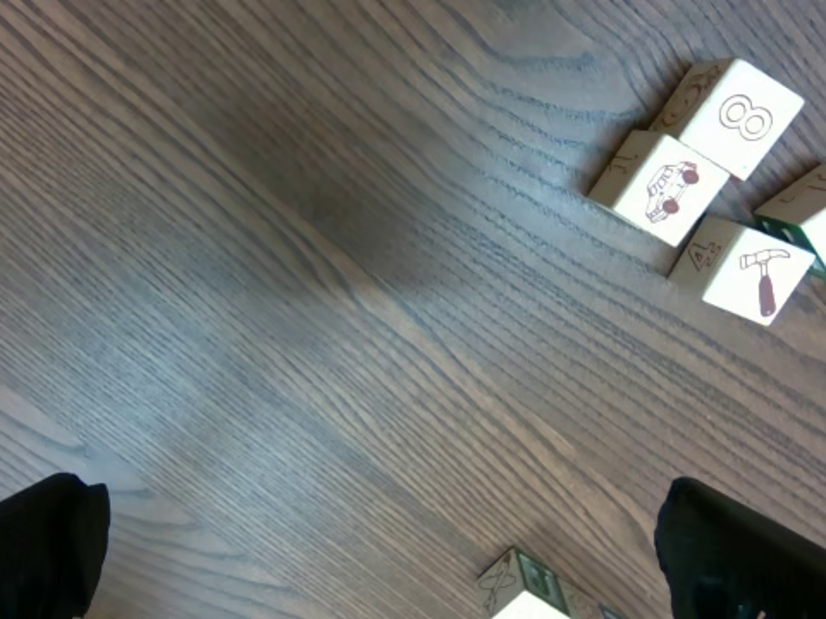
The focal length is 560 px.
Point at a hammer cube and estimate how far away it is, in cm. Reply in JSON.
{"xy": [742, 269], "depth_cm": 20.7}
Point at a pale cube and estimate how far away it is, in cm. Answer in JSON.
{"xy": [730, 110], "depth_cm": 18.8}
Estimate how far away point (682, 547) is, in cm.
8.7
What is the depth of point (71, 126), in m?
0.23
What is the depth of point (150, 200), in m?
0.24
